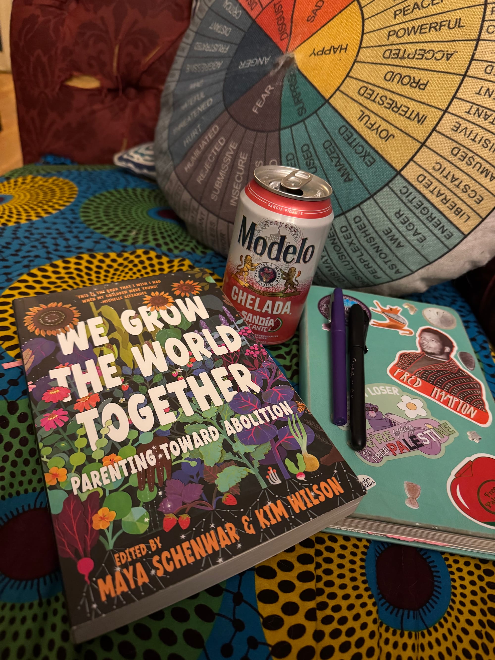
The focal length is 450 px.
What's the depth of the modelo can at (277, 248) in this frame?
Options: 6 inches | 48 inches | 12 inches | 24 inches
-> 12 inches
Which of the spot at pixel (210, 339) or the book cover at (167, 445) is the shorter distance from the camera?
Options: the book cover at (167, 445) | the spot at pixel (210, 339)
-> the book cover at (167, 445)
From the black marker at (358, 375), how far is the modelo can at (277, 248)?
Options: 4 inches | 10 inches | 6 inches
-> 4 inches
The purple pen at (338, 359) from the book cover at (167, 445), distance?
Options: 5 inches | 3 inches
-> 5 inches
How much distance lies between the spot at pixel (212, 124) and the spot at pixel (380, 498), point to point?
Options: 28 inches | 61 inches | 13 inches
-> 13 inches
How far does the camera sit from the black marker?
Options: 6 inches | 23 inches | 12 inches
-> 12 inches
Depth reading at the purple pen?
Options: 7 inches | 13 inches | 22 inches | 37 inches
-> 13 inches
